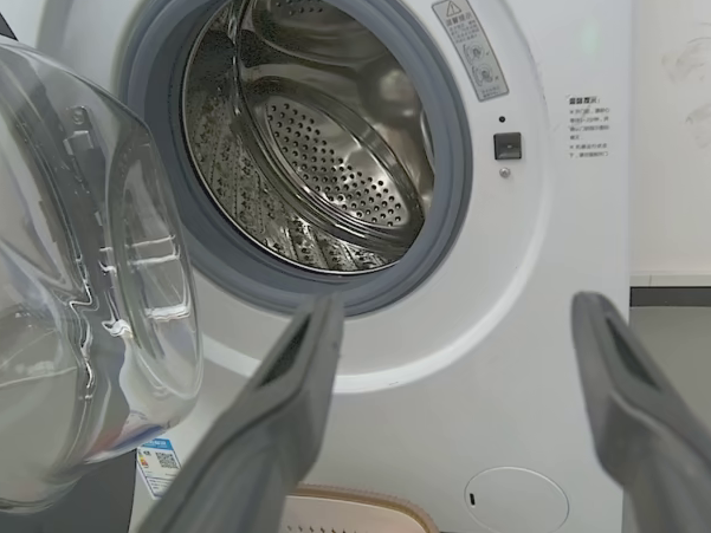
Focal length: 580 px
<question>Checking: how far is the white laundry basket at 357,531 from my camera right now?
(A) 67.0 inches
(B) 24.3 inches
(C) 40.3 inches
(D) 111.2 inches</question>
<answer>B</answer>
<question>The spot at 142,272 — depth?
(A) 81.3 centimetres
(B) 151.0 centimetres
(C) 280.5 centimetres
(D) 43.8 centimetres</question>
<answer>D</answer>
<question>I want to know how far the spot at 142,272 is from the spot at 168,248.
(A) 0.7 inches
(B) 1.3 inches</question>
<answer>B</answer>
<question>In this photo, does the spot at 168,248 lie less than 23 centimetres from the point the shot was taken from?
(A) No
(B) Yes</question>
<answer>A</answer>
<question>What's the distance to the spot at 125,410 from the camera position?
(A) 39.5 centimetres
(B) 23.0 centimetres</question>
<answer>A</answer>
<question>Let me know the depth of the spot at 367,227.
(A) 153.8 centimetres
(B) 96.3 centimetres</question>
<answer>B</answer>
